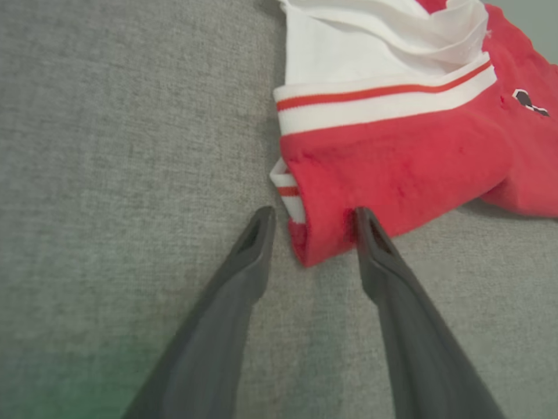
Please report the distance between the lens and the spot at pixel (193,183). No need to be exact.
Approximately 9 cm.
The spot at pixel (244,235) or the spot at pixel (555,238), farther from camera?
The spot at pixel (555,238), I'd say.
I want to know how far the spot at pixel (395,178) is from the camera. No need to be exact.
Somewhere near 12 cm.
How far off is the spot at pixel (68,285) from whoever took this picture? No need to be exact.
7 cm, roughly.
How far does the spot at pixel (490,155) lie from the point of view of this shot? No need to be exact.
Maybe 13 cm.
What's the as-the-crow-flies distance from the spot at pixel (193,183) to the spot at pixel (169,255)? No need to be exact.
It's about 2 cm.
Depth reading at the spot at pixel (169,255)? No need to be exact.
Approximately 9 cm.
